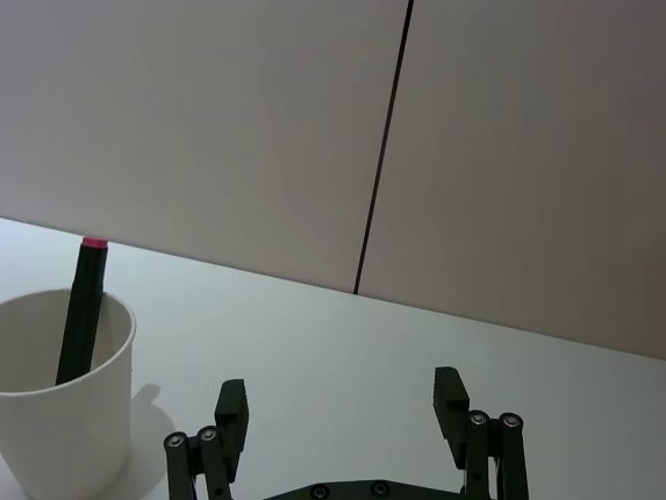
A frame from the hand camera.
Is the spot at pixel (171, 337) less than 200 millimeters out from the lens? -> no
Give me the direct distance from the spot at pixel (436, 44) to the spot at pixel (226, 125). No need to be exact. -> Looks like 24 centimeters.
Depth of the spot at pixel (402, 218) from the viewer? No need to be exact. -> Maybe 54 centimeters.
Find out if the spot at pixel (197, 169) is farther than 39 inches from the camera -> no
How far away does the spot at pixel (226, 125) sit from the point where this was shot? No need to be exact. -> It's about 52 centimeters away.
